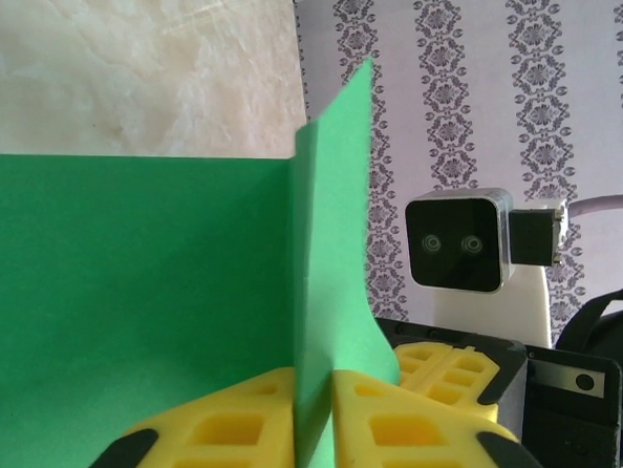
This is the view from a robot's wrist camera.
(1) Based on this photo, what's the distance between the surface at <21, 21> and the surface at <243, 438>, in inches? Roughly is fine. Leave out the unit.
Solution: 10
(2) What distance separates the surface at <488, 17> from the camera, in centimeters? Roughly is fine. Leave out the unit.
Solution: 62
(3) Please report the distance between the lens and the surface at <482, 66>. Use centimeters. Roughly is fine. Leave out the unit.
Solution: 63
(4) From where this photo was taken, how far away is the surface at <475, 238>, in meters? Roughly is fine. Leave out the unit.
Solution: 0.16
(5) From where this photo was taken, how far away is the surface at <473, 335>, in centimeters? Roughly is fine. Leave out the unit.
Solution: 16
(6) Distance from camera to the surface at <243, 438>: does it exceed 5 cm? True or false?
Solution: True
